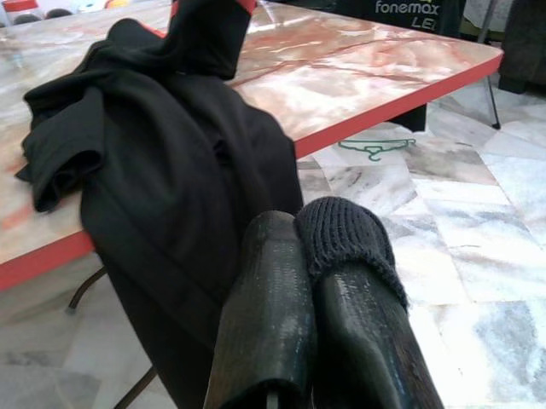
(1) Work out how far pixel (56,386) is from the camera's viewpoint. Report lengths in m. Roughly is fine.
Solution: 0.84m.
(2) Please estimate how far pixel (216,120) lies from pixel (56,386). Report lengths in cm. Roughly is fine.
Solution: Around 94cm.
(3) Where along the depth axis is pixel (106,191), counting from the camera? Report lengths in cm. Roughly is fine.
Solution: Its depth is about 22cm.
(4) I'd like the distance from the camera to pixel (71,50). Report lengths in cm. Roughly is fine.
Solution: 55cm or so.
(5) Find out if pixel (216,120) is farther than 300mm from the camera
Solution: No.
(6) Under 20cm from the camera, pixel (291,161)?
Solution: No.
